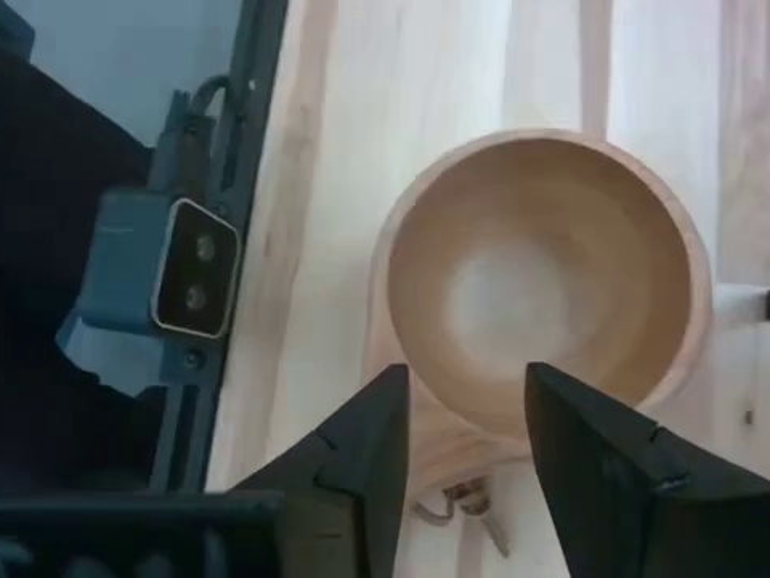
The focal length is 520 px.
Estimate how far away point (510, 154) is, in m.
0.151
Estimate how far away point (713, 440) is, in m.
0.186
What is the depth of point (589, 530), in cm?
7.5
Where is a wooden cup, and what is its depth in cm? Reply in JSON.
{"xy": [541, 259], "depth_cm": 18.7}
